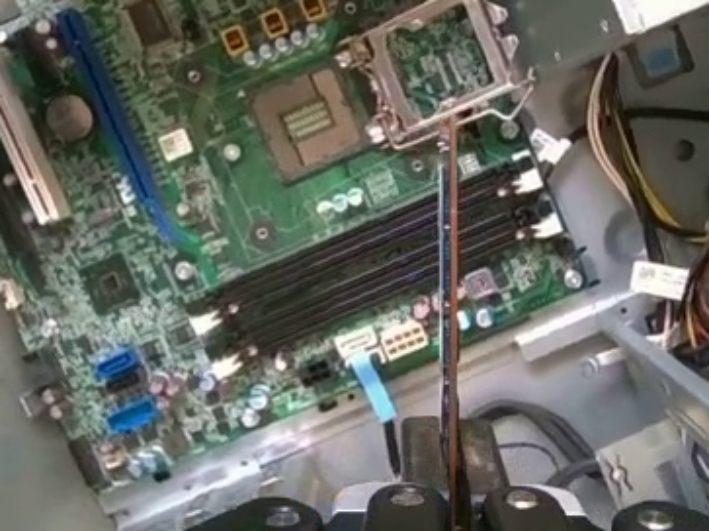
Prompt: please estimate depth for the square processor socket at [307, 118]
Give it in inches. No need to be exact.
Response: 13

